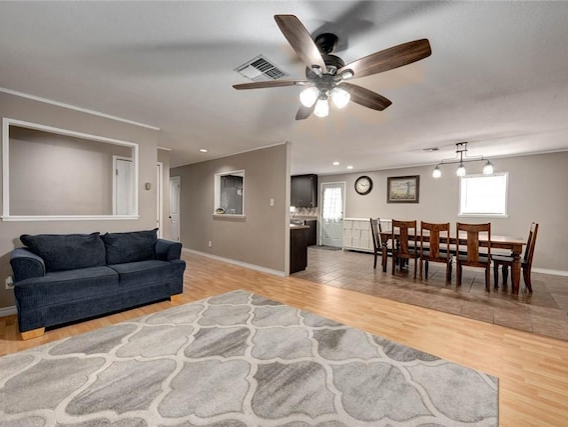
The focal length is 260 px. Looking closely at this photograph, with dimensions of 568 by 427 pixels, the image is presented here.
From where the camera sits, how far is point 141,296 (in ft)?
10.1

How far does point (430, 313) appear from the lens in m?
2.97

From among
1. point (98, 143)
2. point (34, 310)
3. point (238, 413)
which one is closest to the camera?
point (238, 413)

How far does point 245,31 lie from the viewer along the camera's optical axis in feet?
5.64

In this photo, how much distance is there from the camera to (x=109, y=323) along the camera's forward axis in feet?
8.91

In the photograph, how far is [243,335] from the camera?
8.08 feet

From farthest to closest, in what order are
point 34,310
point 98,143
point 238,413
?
point 98,143, point 34,310, point 238,413

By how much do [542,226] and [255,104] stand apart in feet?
19.5

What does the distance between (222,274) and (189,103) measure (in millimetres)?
2948

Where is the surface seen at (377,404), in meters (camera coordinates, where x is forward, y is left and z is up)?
(1.58, -0.59, -1.19)

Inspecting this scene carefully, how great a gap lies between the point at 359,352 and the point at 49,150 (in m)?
5.10

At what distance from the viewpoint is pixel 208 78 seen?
2.38 m

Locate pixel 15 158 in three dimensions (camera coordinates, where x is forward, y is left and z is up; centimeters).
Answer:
(379, 383, 78)

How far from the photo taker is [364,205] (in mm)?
7576

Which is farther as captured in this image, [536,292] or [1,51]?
[536,292]

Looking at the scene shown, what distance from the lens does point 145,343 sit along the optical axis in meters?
2.31

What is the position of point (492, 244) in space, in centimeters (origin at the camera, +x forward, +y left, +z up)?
(372, -311, -46)

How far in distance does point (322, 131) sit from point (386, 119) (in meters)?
0.98

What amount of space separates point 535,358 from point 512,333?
1.49 ft

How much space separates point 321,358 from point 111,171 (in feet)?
14.8

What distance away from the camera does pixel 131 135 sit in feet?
12.4

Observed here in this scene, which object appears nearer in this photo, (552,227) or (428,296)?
(428,296)

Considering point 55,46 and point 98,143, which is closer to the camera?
point 55,46
